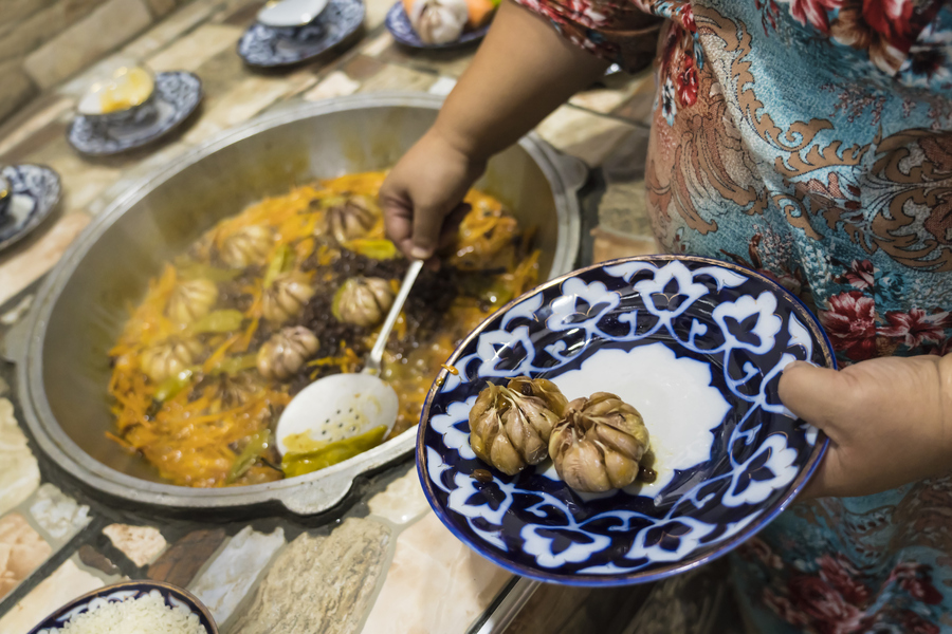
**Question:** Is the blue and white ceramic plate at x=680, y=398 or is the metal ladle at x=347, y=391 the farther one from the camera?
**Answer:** The metal ladle.

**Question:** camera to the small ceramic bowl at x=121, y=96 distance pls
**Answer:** 98.9 centimeters.

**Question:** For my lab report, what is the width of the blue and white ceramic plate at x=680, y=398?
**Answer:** 25.8 centimeters.

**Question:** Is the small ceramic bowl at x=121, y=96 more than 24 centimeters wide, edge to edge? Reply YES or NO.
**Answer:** NO.

